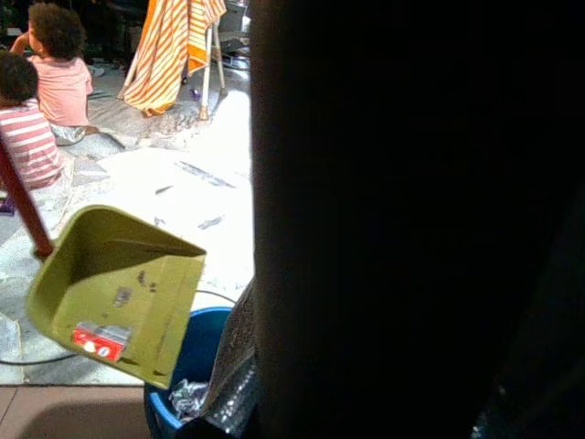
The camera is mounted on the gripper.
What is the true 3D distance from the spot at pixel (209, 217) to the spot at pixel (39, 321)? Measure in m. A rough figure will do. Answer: roughly 0.88 m
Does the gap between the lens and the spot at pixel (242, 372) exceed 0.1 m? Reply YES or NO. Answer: NO
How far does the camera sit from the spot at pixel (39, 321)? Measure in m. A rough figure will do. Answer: roughly 0.56 m
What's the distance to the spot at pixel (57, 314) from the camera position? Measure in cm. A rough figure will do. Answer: roughly 63 cm
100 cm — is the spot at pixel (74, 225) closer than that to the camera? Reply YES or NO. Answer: YES
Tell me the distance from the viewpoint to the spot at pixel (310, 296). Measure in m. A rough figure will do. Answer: roughly 0.06 m
